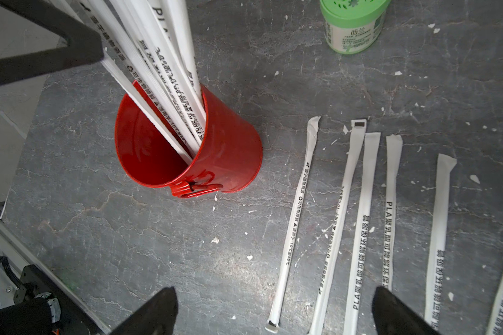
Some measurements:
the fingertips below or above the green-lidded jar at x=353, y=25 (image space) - below
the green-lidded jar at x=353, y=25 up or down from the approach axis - up
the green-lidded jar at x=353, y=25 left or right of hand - right
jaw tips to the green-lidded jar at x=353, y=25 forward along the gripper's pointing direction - 0.170 m
